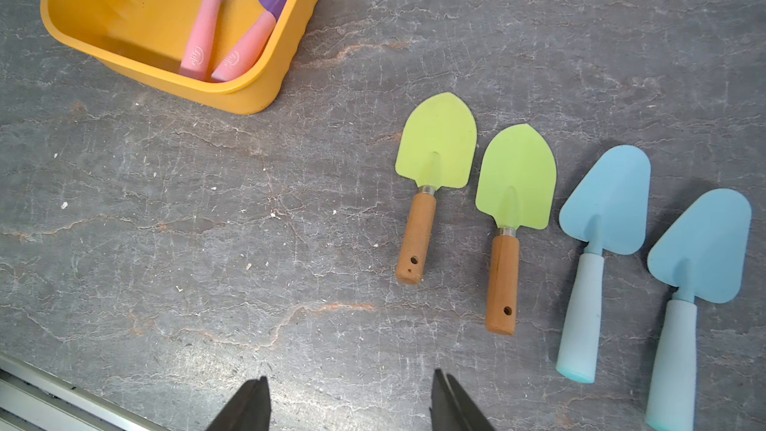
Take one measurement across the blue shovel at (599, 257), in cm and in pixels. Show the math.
Real span: about 19.3 cm
Edge pixels: (590, 382), (608, 150)
Span in the image = sqrt((608 - 590)^2 + (382 - 150)^2) = 233 px
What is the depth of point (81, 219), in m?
0.33
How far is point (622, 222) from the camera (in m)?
0.28
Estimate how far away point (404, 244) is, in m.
0.27
